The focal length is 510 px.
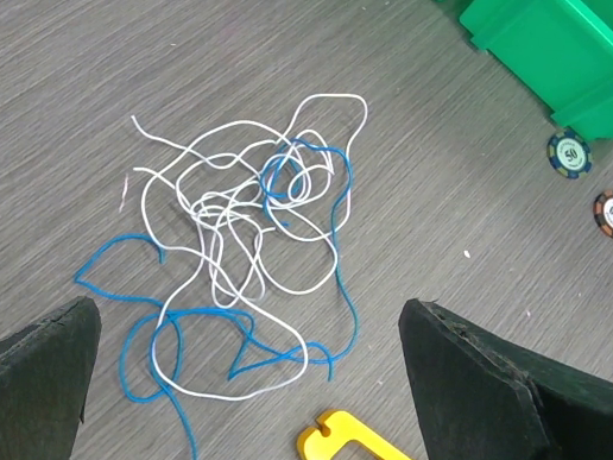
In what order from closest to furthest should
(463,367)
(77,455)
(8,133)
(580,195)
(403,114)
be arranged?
1. (463,367)
2. (77,455)
3. (8,133)
4. (403,114)
5. (580,195)

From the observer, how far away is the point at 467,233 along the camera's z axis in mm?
384

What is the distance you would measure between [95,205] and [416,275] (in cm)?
21.8

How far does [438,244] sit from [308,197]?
0.101m

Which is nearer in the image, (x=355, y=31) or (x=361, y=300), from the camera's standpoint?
(x=361, y=300)

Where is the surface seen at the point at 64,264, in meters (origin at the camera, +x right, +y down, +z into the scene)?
(-0.144, 0.020, 0.295)

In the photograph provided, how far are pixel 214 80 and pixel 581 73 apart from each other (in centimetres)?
26.8

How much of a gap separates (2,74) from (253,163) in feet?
0.554

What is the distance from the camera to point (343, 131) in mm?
375

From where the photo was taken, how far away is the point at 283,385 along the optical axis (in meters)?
0.314

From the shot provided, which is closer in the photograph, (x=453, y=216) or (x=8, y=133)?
(x=8, y=133)

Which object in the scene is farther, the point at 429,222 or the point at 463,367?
the point at 429,222

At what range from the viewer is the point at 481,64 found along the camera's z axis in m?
0.429

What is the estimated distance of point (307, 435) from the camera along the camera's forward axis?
11.85 inches

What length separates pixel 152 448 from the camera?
0.931ft

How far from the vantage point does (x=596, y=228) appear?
0.420m

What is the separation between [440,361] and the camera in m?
0.120

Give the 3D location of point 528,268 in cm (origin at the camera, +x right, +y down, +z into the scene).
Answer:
(16.3, 2.8, 39.2)

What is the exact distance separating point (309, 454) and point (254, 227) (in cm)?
14.3

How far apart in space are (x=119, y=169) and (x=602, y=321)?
0.367m

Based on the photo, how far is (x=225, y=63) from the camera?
36.1 centimetres

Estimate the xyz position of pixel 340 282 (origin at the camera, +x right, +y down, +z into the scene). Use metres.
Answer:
(0.022, 0.035, 0.342)

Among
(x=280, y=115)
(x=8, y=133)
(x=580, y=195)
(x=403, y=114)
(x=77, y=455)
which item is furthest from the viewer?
(x=580, y=195)
